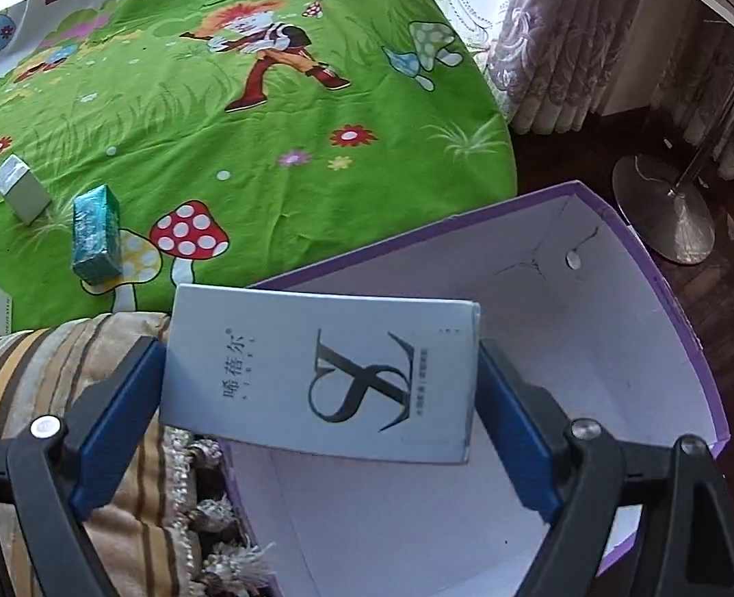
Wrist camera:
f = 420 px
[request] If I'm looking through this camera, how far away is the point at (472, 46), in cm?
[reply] around 99.0 centimetres
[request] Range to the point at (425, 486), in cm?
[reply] around 30.2 centimetres
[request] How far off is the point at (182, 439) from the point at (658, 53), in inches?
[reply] around 61.4 inches
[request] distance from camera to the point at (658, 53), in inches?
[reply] around 38.0 inches
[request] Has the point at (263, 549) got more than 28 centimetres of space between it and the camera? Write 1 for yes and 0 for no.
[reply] 0
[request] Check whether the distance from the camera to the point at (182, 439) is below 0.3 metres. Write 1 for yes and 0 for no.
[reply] 1
